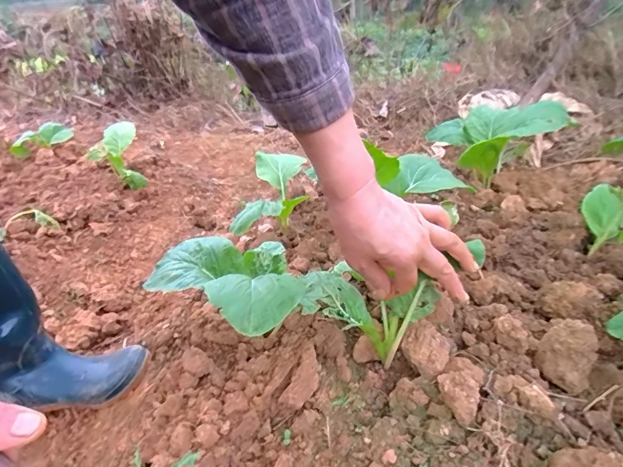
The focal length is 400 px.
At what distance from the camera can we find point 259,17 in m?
0.30

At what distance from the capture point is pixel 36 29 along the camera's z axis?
1.75 metres

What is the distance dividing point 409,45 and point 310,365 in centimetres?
138.8

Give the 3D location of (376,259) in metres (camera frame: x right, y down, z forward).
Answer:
(0.060, 0.024, 0.367)

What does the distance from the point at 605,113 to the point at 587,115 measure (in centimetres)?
5.2

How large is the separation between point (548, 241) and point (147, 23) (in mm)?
1579

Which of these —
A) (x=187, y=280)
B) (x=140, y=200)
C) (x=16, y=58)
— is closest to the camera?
(x=187, y=280)

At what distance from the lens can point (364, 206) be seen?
13.85 inches

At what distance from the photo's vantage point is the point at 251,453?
0.41 metres

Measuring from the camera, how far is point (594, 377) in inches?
16.80

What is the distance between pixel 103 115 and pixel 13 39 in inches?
28.76

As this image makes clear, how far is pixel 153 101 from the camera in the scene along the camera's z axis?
1.75 meters

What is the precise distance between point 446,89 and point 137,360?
1.27 meters

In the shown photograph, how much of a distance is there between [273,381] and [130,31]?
1655 millimetres

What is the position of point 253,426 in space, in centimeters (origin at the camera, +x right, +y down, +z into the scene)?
(-6.2, 20.7, 42.6)

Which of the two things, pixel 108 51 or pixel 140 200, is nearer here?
pixel 140 200

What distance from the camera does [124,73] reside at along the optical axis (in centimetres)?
172.9

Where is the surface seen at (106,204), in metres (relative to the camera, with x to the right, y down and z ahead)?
(-0.497, -0.070, 0.965)

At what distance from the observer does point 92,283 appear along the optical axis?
2.636 ft

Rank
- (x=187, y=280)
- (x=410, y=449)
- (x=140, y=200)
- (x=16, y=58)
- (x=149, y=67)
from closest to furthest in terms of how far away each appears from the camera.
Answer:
(x=410, y=449) < (x=187, y=280) < (x=140, y=200) < (x=149, y=67) < (x=16, y=58)

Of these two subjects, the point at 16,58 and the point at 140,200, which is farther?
the point at 16,58

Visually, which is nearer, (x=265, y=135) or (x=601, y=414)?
(x=601, y=414)

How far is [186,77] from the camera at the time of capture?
5.585 ft
